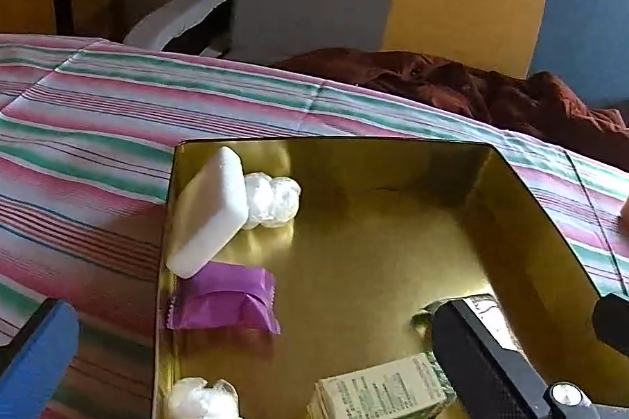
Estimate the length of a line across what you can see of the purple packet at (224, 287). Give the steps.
Physical span ≈ 3.9 cm
Edge pixels: (223, 329), (226, 263)
Span in the image = √((226 - 223)² + (329 - 263)²) = 66 px
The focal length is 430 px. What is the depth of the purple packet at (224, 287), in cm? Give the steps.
Depth = focal length × physical span / span in the image = 430 × 3.9 / 66 = 25.4 cm
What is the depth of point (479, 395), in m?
0.08
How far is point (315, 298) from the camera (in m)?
0.27
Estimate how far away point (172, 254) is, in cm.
24.2
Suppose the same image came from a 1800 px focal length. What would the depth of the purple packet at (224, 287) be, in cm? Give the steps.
Depth = focal length × physical span / span in the image = 1800 × 3.9 / 66 = 106.4 cm
